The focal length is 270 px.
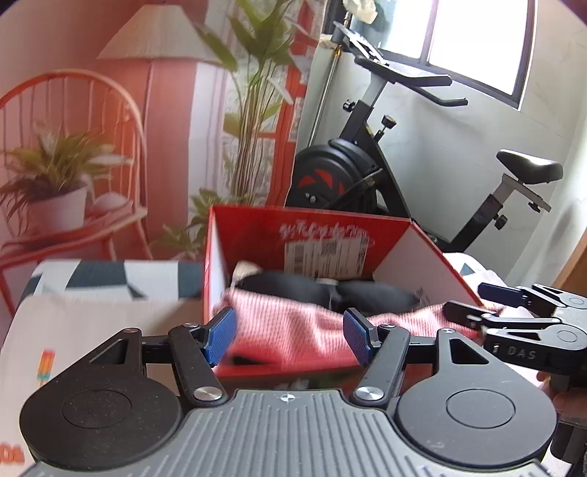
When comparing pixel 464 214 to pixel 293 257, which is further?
pixel 464 214

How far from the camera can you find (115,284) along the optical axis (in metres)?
0.36

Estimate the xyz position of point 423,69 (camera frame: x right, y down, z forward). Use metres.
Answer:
(0.634, -0.833, 0.970)

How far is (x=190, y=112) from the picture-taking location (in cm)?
54.6

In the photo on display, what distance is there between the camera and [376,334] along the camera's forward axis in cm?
10.1

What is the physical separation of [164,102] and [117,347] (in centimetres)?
57.4

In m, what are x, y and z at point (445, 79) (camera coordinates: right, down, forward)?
(0.413, -0.441, 0.530)

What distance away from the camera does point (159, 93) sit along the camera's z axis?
0.47 metres

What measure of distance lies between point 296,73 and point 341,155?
0.42m

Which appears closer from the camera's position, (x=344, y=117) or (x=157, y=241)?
(x=157, y=241)

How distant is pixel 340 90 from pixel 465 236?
0.92 m

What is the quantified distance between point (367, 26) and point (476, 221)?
1.18 m

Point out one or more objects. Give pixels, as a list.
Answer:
- exercise-bike seat (528, 171)

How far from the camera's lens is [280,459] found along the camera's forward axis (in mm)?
40

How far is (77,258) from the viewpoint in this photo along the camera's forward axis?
500 millimetres

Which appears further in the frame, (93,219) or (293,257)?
(93,219)

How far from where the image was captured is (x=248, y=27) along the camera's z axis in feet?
1.64

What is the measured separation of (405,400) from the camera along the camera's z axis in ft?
0.18
